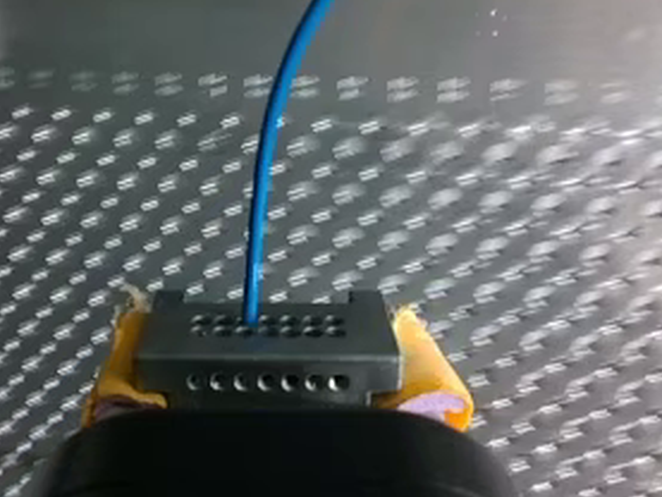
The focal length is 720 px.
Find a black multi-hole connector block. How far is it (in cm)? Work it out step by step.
Pixel: (319, 354)
Edge pixels: (137, 350), (397, 350)
Size in pixels = 397 − 137 = 260 px
Actual size ≈ 4.1 cm
Distance = focal length × actual size ÷ size in pixels = 720 × 4.1 ÷ 260 = 11.4 cm
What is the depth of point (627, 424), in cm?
31.1
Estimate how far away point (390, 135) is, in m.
0.298
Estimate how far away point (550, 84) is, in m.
0.279
